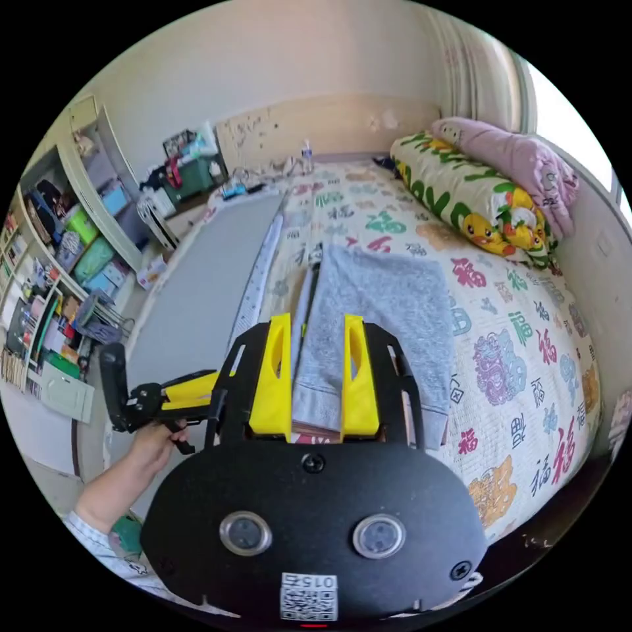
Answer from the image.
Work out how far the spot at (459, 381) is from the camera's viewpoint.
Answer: 367 mm.
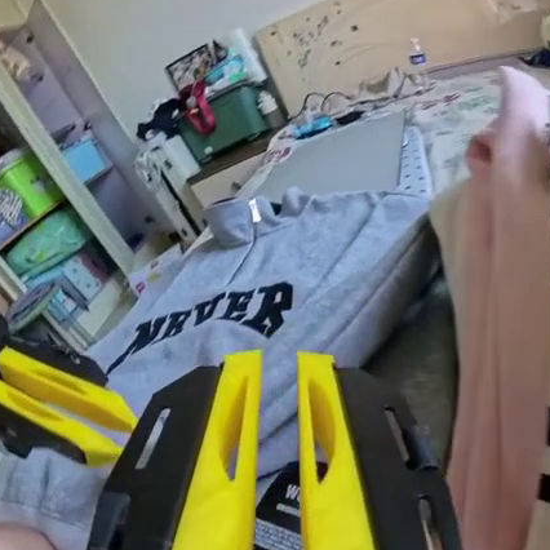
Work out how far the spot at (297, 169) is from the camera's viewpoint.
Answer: 1373 mm.
